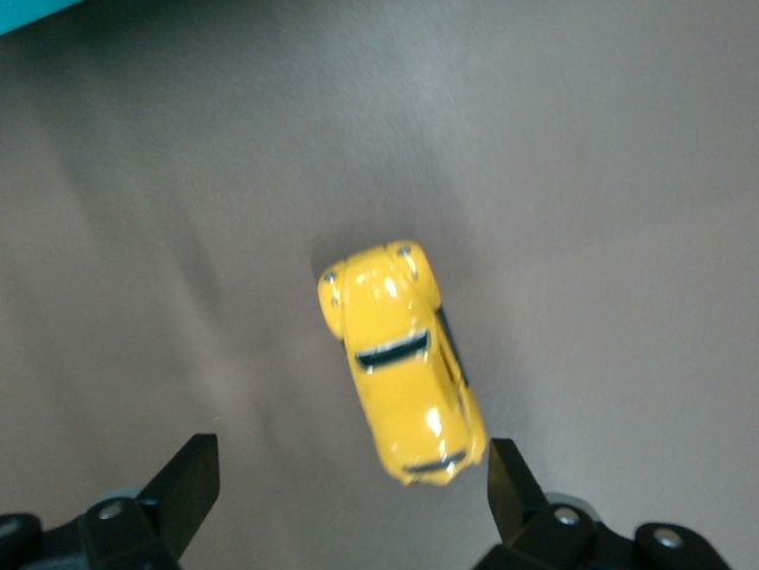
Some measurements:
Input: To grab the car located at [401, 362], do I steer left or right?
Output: right
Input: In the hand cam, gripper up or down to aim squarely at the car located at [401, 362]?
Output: up
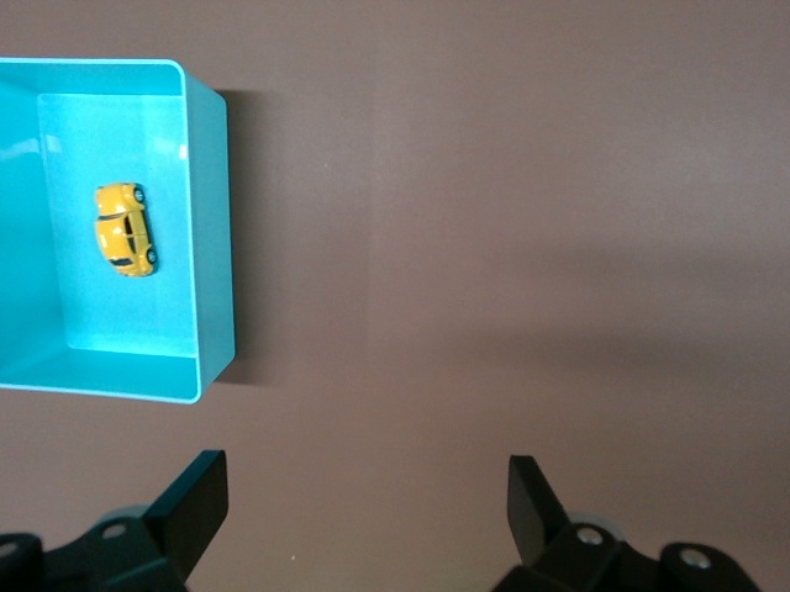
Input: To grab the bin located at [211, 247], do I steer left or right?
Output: left
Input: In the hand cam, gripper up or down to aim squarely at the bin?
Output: up
